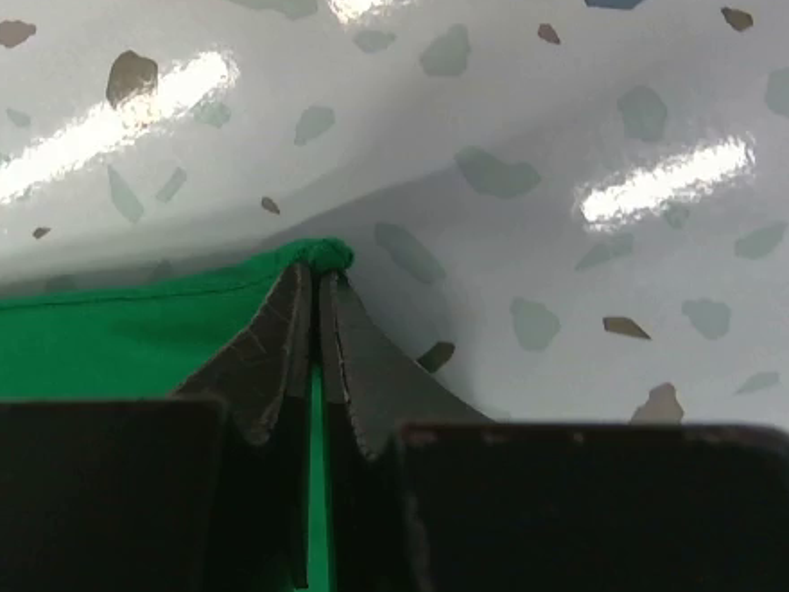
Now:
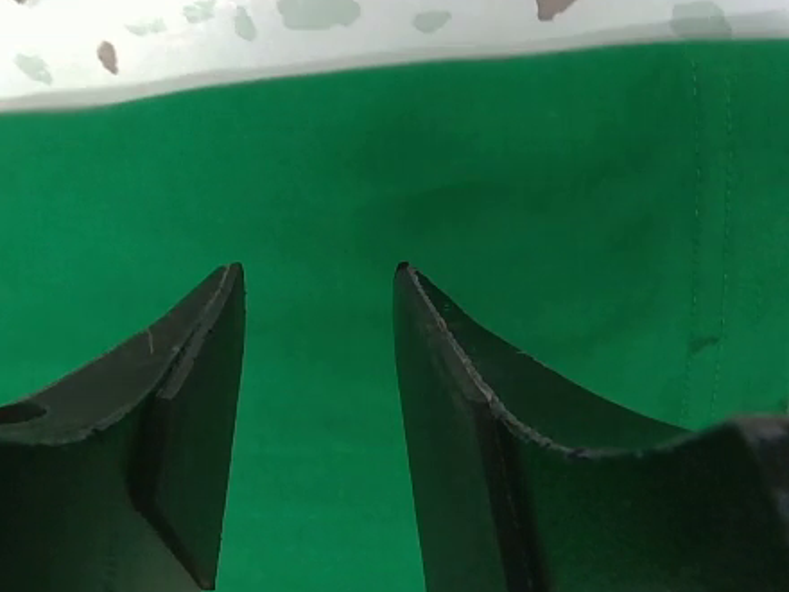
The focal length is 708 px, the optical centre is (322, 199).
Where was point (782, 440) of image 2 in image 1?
on the gripper
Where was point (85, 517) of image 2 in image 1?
on the gripper
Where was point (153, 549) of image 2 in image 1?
on the gripper
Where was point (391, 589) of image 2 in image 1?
out of view
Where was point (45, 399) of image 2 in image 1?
on the gripper
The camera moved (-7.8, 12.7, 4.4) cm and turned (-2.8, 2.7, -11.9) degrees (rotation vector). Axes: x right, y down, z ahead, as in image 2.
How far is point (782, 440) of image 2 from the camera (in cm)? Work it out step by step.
In image 1: it moves with the camera, so can't triangulate
Depth by eye: about 3.3 cm
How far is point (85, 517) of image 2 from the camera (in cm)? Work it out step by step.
In image 1: it moves with the camera, so can't triangulate
Depth by eye: about 5.5 cm
